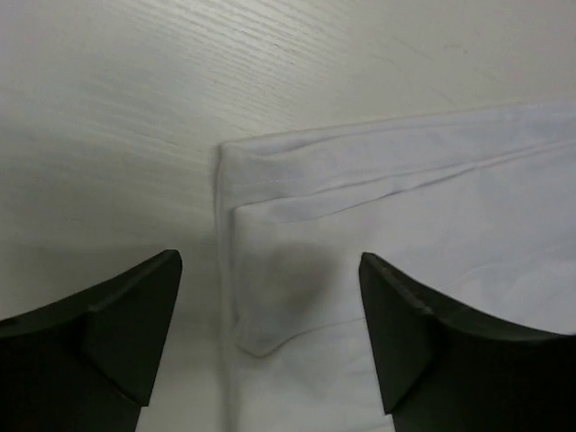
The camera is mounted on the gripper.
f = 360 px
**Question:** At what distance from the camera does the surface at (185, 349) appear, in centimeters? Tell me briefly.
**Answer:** The surface at (185, 349) sits 18.1cm from the camera.

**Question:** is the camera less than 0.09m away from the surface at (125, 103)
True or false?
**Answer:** False.

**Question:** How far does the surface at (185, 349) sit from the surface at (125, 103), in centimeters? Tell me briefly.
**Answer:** distance from the surface at (125, 103) to the surface at (185, 349) is roughly 12.0cm

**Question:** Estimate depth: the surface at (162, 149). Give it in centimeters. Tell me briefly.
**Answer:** The surface at (162, 149) appears at a camera distance of 14.7cm.

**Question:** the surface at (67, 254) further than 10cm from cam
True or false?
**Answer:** True.

